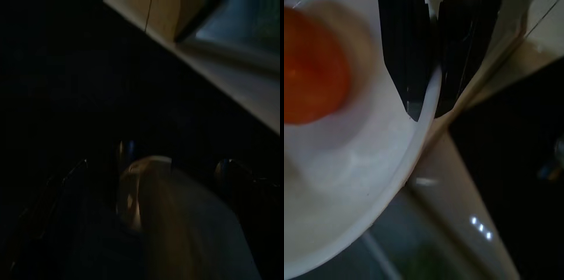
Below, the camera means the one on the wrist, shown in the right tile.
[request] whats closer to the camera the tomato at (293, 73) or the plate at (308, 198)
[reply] That would be the tomato.
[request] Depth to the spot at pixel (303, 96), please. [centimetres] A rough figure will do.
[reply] 11 centimetres from the camera.
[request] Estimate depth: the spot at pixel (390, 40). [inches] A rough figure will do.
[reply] Around 3 inches.
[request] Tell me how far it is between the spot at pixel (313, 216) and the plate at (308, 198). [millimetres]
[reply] Around 16 millimetres.
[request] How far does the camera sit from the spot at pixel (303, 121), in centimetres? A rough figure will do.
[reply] I'd estimate 13 centimetres.
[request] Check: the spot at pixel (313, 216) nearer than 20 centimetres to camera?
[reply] Yes.
